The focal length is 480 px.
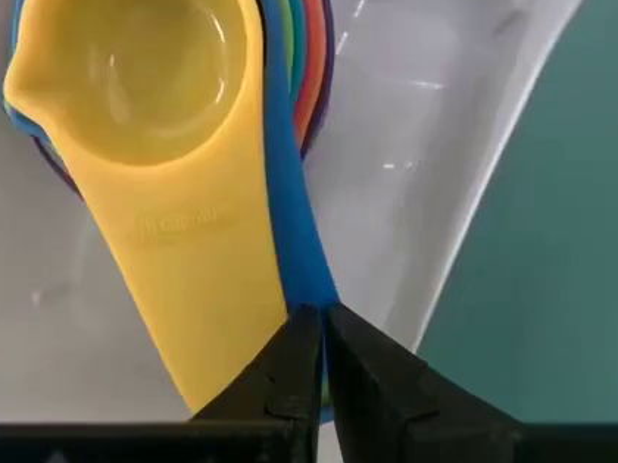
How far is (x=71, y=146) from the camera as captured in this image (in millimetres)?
95

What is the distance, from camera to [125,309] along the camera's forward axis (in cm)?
19.1

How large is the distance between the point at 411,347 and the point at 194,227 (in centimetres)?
11.4

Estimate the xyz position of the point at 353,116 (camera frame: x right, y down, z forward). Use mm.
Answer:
(16, -41, 173)

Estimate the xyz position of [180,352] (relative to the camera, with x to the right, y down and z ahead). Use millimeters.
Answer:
(-29, 27, 104)

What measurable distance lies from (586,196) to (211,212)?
137 millimetres

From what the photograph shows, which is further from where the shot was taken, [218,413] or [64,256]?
[64,256]

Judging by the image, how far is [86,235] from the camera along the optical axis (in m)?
0.189

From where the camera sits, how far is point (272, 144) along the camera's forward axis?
9.8cm

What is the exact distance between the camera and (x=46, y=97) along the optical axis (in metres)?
0.096

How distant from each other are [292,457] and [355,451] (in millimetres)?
48

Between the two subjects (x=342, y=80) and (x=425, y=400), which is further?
(x=342, y=80)

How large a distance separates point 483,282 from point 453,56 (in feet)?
0.264

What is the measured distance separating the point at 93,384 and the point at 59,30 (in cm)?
14.3

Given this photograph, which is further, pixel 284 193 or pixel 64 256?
pixel 64 256

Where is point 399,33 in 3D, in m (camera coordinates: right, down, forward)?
(0.031, -0.069, 0.168)

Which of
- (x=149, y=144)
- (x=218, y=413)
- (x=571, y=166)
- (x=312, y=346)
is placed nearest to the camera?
(x=218, y=413)

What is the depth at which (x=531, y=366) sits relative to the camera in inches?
7.04

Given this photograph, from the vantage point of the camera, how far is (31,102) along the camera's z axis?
0.095 metres

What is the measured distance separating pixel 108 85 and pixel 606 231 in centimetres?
16.5

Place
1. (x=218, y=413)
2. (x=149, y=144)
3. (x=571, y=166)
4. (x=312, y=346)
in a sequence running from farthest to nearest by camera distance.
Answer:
(x=571, y=166) → (x=149, y=144) → (x=312, y=346) → (x=218, y=413)

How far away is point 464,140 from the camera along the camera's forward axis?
17.0 centimetres

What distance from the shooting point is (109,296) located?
0.627ft
